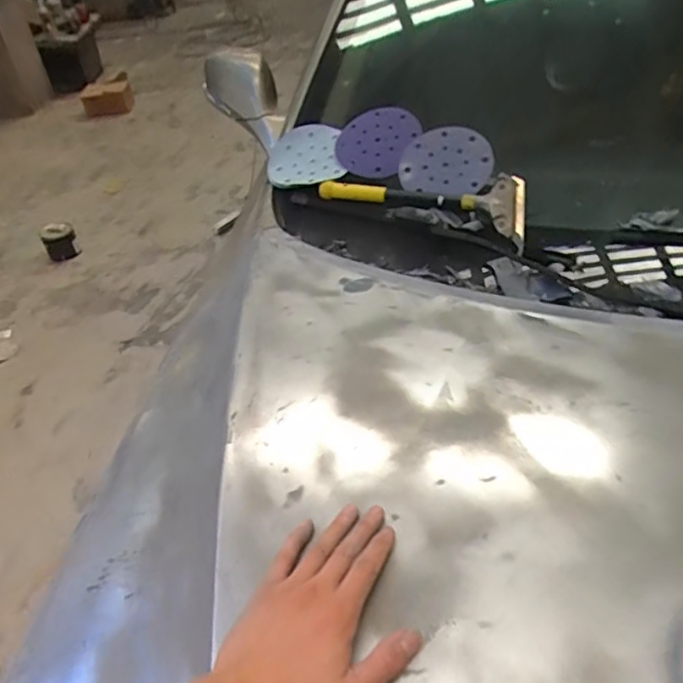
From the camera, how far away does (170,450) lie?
616 millimetres

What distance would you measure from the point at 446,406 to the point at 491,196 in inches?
16.04

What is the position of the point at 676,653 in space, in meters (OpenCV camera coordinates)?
(0.228, 0.213, 0.382)

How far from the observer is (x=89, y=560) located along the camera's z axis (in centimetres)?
52.7

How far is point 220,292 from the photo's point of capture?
2.971 feet

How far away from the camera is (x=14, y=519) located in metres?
1.626

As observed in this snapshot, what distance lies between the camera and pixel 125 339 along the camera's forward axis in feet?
7.421

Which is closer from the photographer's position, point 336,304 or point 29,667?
point 29,667

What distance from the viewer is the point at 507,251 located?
2.658 ft

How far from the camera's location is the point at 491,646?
403 millimetres

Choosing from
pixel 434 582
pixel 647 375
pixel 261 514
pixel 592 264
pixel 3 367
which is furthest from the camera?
pixel 3 367

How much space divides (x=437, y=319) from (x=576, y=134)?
74.81 inches

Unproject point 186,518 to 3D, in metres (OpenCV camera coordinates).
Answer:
(-0.147, 0.168, 0.533)

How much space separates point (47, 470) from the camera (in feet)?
5.794

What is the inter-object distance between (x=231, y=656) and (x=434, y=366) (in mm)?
341

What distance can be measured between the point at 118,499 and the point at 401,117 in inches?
27.80

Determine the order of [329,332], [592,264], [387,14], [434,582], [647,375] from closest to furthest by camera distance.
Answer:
[434,582]
[647,375]
[329,332]
[592,264]
[387,14]

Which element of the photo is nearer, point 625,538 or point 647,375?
point 625,538

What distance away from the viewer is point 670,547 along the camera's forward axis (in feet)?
1.429

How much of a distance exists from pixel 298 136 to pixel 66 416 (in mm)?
1418

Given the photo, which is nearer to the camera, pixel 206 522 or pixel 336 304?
pixel 206 522

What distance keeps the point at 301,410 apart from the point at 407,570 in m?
0.199

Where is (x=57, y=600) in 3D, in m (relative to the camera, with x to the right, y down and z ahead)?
(-0.254, 0.232, 0.503)
